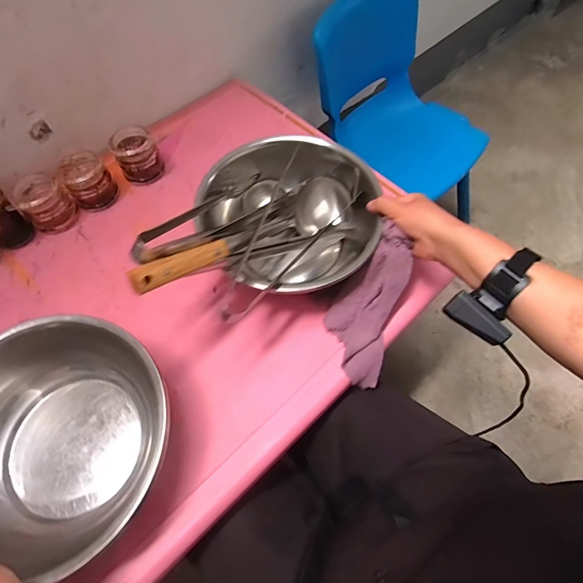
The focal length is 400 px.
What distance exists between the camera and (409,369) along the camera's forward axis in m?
1.048

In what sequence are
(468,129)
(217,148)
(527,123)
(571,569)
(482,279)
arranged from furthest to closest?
(527,123) → (468,129) → (217,148) → (482,279) → (571,569)

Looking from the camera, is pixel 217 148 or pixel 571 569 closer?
pixel 571 569

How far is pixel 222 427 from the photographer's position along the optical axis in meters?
0.509

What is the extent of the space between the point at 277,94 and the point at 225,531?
827 mm

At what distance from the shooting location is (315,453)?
0.585 m

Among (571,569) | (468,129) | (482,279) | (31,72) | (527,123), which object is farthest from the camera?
(527,123)

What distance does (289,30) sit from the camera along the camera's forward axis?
0.842 m

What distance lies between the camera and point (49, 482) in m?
0.474

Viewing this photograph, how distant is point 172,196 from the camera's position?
65.6cm

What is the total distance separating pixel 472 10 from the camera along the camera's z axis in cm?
135.5

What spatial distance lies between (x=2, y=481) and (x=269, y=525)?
1.027 ft

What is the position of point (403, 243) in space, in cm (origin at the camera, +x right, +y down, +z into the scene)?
(13.9, -6.1, 49.7)

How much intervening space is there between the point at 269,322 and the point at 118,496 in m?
0.268

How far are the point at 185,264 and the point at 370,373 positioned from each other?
288 mm

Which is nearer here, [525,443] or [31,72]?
[31,72]

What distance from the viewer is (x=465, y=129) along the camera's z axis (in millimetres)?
937

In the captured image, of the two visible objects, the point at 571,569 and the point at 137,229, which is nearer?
the point at 571,569

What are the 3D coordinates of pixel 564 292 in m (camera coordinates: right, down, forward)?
(0.269, 0.001, 0.394)

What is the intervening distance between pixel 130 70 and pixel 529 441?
113.9 cm

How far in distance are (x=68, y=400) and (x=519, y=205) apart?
1.313m

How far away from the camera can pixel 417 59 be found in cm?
137.6

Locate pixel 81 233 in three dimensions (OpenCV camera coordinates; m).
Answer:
(-0.334, -0.094, 0.637)
